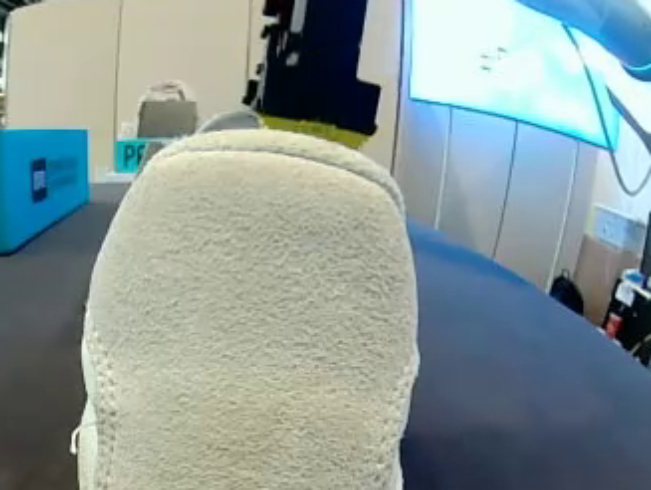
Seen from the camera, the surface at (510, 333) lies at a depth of 0.343 m.
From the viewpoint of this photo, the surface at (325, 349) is 0.064 m away.
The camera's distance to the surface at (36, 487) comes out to 0.110 m.
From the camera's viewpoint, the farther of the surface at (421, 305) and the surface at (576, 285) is the surface at (576, 285).
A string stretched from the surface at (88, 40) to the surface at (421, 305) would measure 2.634 m.
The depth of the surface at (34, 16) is 1.980 m.
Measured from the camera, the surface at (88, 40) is 2.094 m away.
